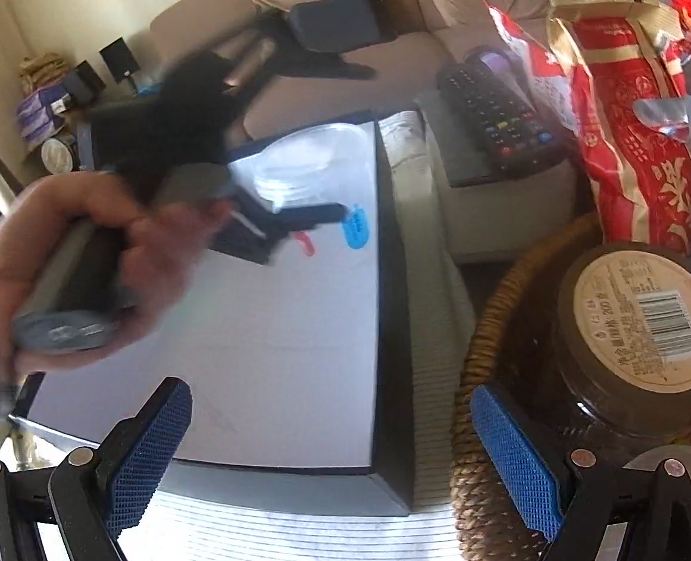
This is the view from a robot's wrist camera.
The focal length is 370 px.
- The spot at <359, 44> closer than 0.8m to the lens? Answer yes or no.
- No
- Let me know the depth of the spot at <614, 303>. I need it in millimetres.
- 130mm
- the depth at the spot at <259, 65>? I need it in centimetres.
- 19cm
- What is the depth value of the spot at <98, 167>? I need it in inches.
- 7in
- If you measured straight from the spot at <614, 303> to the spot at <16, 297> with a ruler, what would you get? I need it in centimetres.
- 26cm
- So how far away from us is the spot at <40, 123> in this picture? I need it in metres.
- 1.30m
